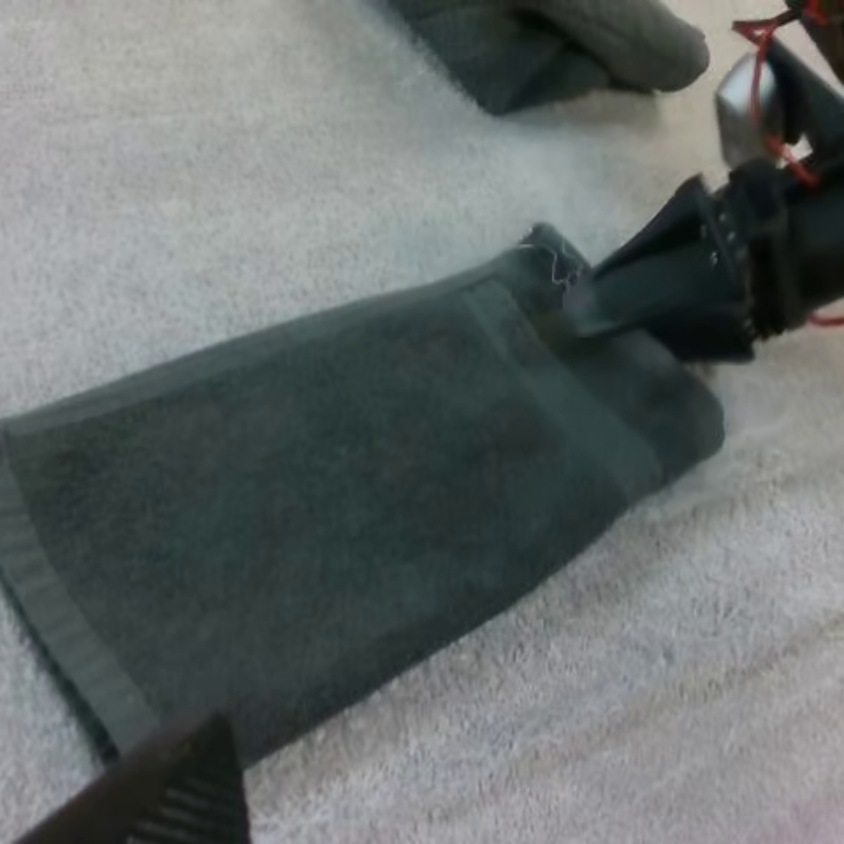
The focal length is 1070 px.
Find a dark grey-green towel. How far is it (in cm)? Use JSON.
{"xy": [243, 531], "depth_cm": 38.0}
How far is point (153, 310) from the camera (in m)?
0.408
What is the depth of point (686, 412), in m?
0.482
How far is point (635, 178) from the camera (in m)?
0.578
